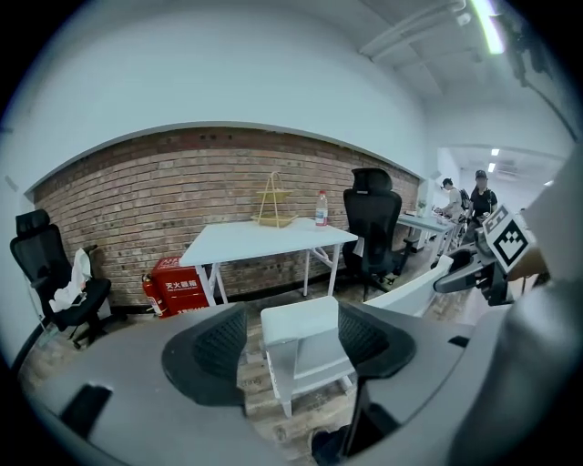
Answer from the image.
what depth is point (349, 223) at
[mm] The depth is 1176 millimetres.
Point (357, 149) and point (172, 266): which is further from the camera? The farther one is point (357, 149).
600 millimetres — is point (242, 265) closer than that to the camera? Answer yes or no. no
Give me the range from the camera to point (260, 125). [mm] Roughly 756 millimetres.
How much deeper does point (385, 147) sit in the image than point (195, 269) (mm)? Point (385, 147) is 438 millimetres farther back.
